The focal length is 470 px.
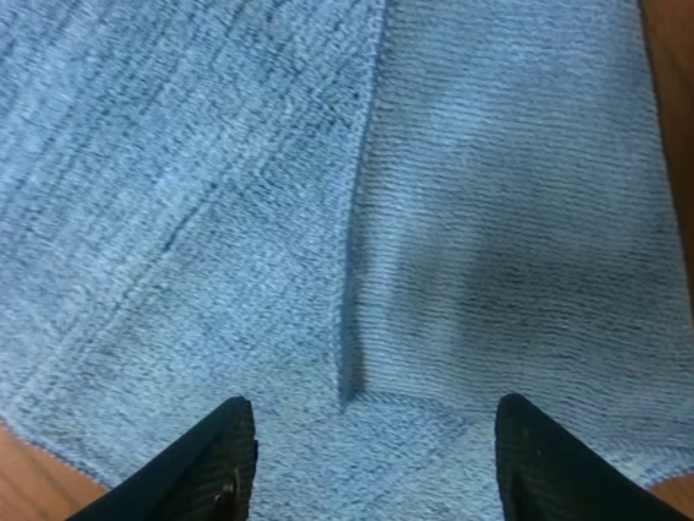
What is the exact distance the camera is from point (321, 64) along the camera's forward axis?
0.131 meters

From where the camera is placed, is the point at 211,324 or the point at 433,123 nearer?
the point at 433,123

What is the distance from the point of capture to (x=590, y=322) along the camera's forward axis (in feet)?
0.485

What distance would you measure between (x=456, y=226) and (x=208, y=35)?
89 millimetres

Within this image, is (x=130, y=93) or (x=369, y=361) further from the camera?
(x=369, y=361)

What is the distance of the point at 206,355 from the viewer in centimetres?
16.2

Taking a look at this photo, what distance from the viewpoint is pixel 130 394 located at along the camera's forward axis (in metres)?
0.170

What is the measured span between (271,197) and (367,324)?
2.01 inches

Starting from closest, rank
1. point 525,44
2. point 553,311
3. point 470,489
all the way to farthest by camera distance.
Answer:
point 525,44, point 553,311, point 470,489

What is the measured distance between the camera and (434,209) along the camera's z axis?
0.462 ft

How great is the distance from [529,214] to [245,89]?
9.2 centimetres

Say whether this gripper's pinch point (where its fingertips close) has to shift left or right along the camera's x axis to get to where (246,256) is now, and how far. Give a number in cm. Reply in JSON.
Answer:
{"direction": "left", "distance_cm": 3.6}

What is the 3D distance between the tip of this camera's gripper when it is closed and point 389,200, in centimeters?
7.0

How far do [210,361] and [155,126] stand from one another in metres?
0.078

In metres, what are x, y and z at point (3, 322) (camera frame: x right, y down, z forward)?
(-0.117, 0.021, 0.164)

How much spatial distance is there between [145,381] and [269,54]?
117 millimetres

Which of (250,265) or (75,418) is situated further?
(75,418)

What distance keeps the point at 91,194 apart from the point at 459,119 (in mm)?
114

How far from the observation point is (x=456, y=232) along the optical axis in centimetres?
14.3

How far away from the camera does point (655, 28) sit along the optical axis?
0.121 metres

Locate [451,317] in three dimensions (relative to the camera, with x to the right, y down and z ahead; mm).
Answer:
(34, 18, 151)

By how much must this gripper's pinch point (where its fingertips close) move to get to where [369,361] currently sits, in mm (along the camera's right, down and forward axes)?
(3, -1, 63)

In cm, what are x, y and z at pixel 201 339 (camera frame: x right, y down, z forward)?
(-4.9, 2.7, 16.1)

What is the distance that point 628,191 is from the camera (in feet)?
0.441

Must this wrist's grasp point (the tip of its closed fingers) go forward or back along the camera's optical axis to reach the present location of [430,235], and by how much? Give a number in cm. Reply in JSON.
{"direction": "forward", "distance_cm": 4.9}

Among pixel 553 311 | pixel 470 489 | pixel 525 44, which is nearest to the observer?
pixel 525 44

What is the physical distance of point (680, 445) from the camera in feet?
0.522
